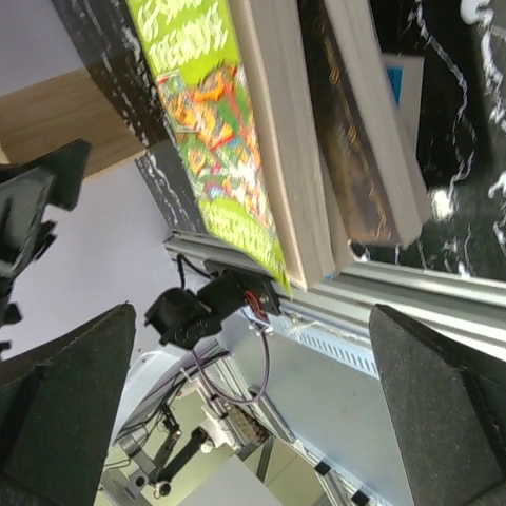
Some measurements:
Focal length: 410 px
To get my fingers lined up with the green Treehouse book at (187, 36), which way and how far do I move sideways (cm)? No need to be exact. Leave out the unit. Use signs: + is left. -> +4
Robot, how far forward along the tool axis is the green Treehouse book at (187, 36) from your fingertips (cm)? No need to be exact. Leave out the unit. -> 16
